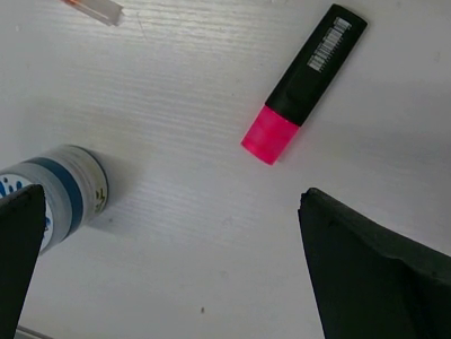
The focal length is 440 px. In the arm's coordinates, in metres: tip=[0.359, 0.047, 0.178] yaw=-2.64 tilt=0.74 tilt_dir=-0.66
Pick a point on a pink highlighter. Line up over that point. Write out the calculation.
Pink highlighter: pixel (332, 41)
Going straight down, the gripper lands at: (258, 124)
Error right in the picture ≈ 0.042 m
Error up in the picture ≈ 0.052 m
Picture right, in the arm's axes = (cos(yaw), sin(yaw)) = (cos(-2.64), sin(-2.64)) = (-0.877, -0.481)
Picture up, in the arm's axes = (-sin(yaw), cos(yaw)) = (0.481, -0.877)
Move = error right × picture right + error up × picture up = 0.042 × (-0.877, -0.481) + 0.052 × (0.481, -0.877) = (-0.012, -0.066) m
Target = tip + move = (0.359, 0.047) + (-0.012, -0.066) = (0.347, -0.019) m
Distance to move = √((-0.012)² + (-0.066)²) = 0.067 m
Lined up before moving (within 0.02 m)? 0.067 ≥ 0.02, so no
